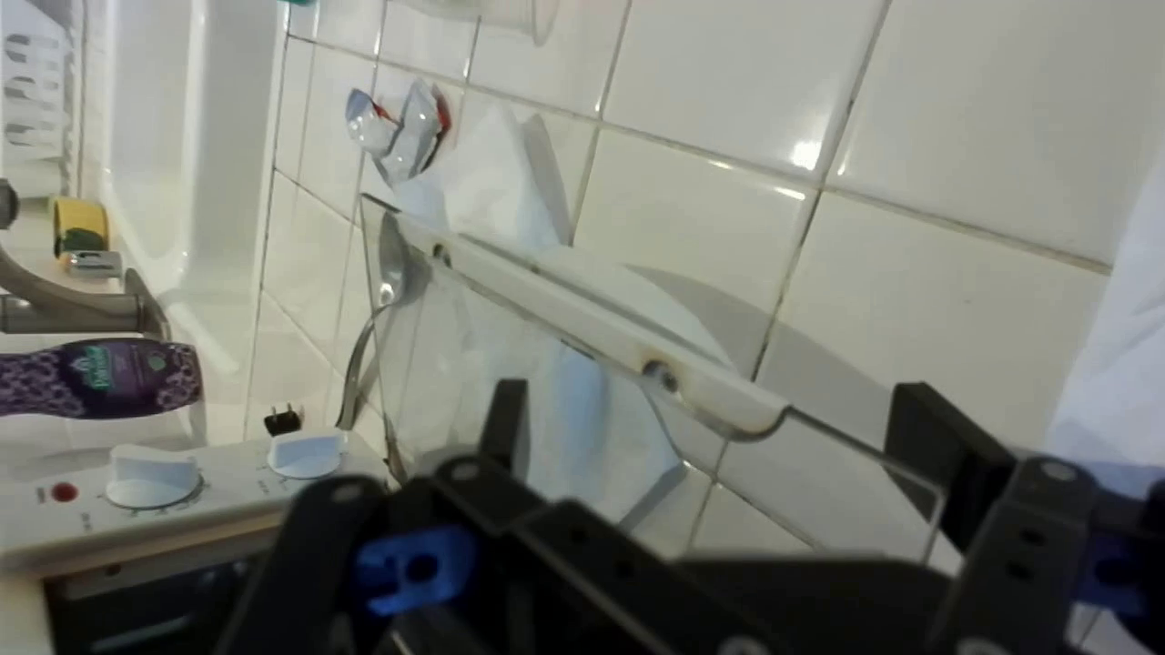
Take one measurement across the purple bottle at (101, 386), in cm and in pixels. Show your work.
Actual span: about 8.9 cm
Edge pixels: (101, 338), (101, 418)
Span in the image = 418 - 338 = 80 px
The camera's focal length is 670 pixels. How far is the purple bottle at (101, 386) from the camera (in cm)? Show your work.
Depth = focal length * actual span / span in the image = 670 * 8.9 / 80 = 74.5 cm
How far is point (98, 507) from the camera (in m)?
0.31
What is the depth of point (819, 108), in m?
0.23
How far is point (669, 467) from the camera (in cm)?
27.0
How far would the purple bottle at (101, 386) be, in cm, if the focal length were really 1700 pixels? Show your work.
Depth = focal length * actual span / span in the image = 1700 * 8.9 / 80 = 189.1 cm
